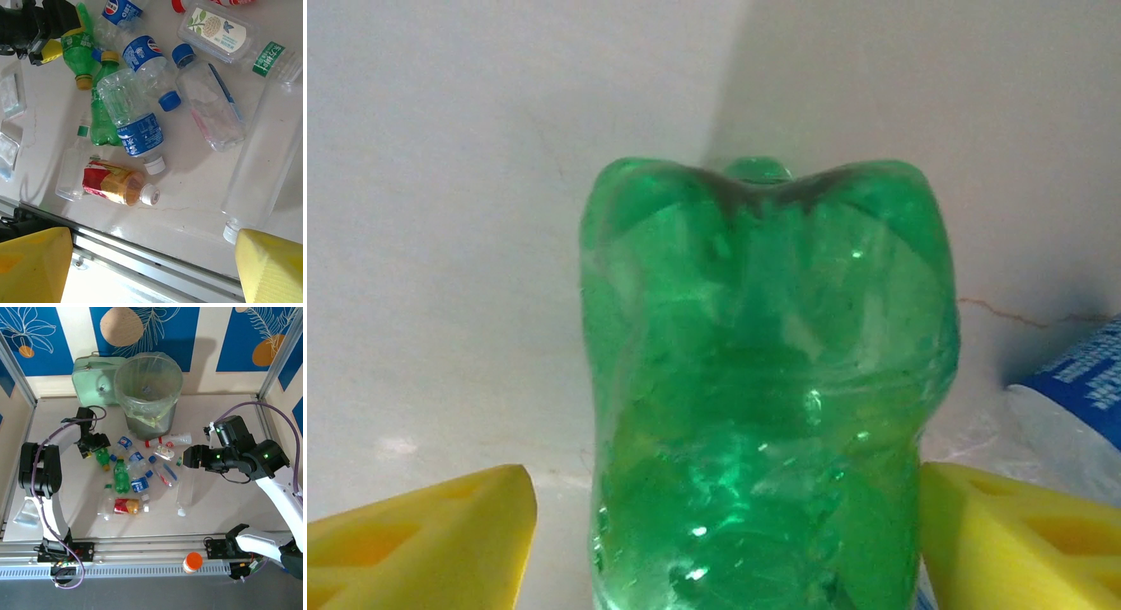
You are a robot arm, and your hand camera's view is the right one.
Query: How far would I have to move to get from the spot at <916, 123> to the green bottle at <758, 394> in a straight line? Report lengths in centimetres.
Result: 8.1
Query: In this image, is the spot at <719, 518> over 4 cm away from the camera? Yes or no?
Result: yes
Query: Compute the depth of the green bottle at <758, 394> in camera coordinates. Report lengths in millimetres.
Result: 69
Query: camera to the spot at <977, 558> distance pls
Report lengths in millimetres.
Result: 72
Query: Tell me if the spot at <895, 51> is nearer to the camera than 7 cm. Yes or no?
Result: no
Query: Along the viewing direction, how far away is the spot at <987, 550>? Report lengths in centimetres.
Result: 6.9
